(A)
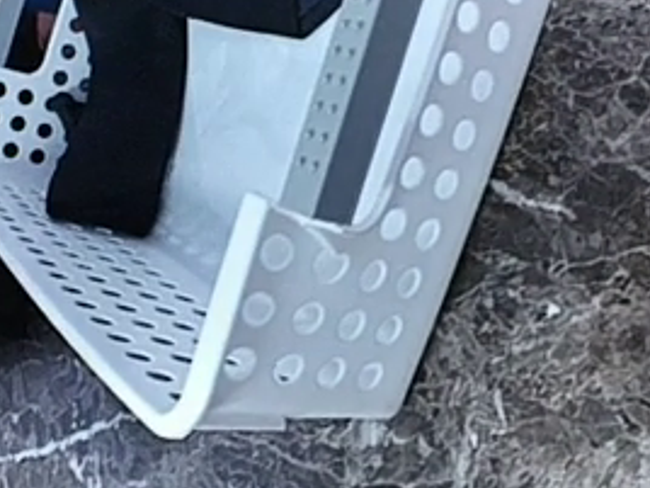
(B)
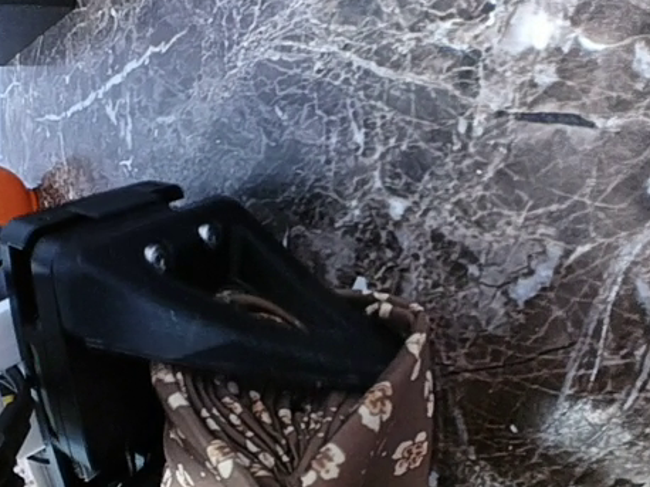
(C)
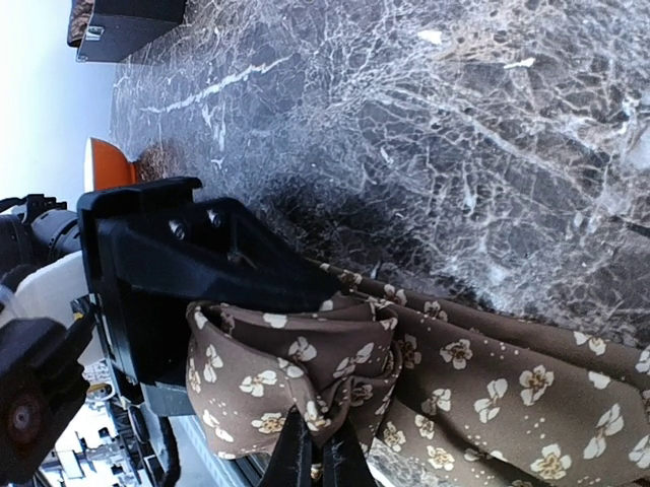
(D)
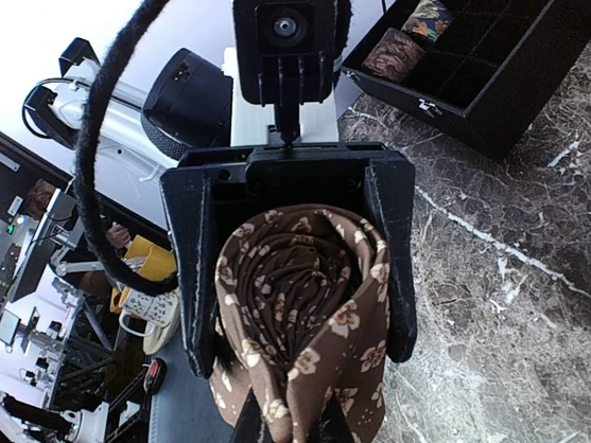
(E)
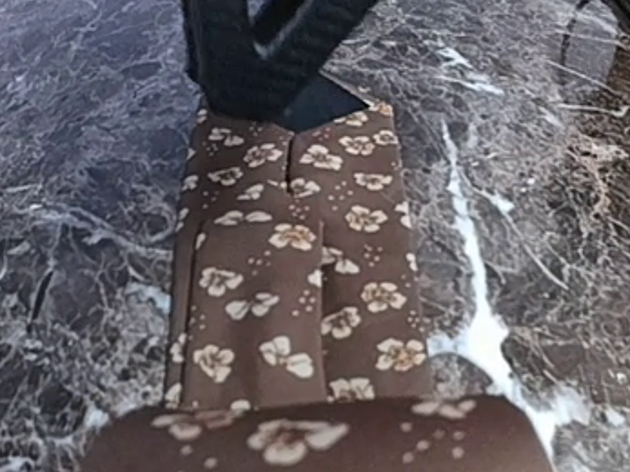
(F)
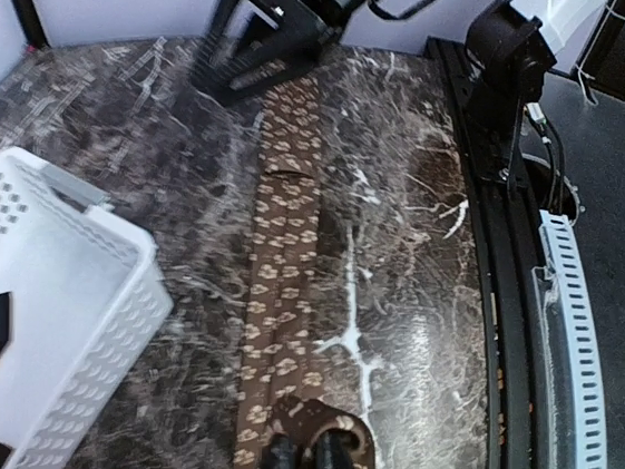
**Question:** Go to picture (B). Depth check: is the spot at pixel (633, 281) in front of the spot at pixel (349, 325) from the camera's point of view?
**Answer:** Yes.

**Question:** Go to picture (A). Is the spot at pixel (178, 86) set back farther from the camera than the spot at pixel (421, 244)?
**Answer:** Yes.

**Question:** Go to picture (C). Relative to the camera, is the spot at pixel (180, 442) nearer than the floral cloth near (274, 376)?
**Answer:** No.

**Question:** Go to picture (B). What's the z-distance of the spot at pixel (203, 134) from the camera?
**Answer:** The depth is 6.8 inches.

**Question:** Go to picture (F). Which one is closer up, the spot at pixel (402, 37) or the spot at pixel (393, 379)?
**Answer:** The spot at pixel (393, 379) is the nearer one.

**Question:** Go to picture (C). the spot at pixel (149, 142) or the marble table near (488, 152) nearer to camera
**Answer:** The marble table near (488, 152) is closer to the camera.

